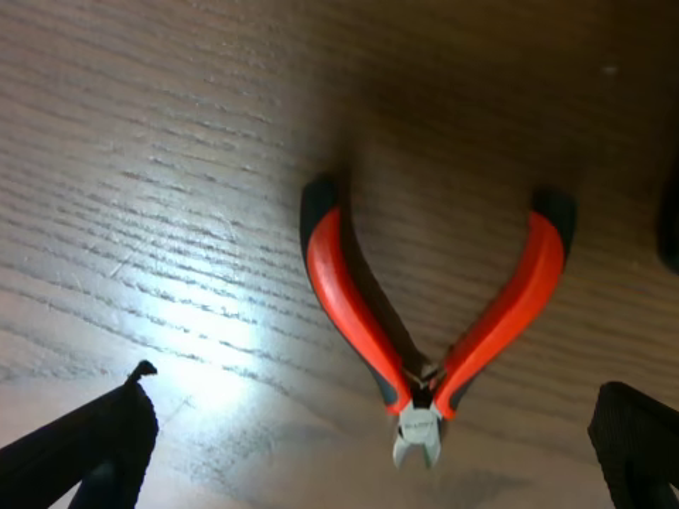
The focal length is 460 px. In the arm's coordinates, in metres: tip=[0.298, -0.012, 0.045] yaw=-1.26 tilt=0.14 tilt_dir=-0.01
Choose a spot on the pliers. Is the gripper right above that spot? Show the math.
Pliers: at (422, 395)
Where the gripper would land: (363, 320)
Error right in the picture: about 0.021 m
Error up in the picture: about -0.031 m
Picture right, in the arm's axes = (cos(yaw), sin(yaw)) = (cos(-1.26), sin(-1.26)) = (0.306, -0.952)
Picture up, in the arm's axes = (-sin(yaw), cos(yaw)) = (0.952, 0.306)
Move = error right * picture right + error up * picture up = 0.021 * (0.306, -0.952) + (-0.031) * (0.952, 0.306) = (-0.023, -0.029) m
New position = tip + move = (0.298, -0.012) + (-0.023, -0.029) = (0.275, -0.041) m
Length of the move = sqrt((-0.023)^2 + (-0.029)^2) = 0.037 m
Lined up (within 0.02 m)? 0.037 >= 0.02, so no
